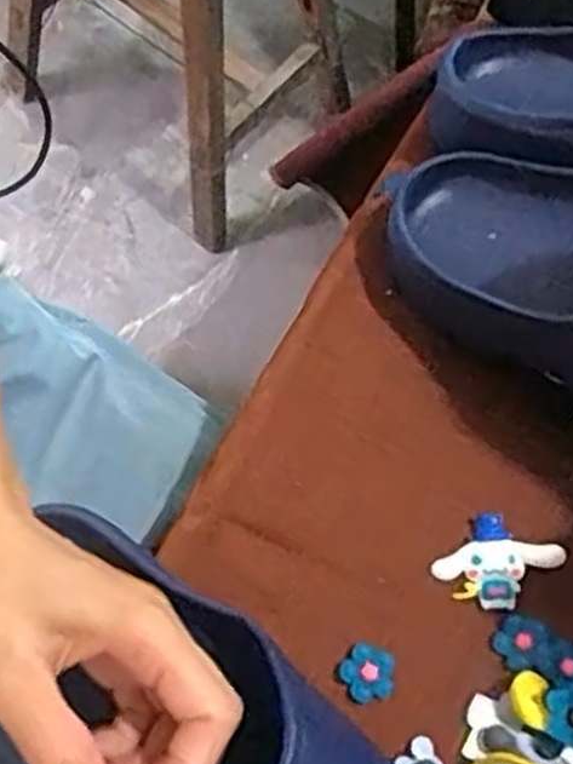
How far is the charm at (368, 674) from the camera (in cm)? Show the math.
Endpoints: (364, 642), (364, 705)
Actual size ≈ 2.8 cm
Size in the image = 705 − 642 = 63 px
Focal length ≈ 900 px
Depth = focal length × actual size ÷ size in the image = 900 × 2.8 ÷ 63 = 40.0 cm
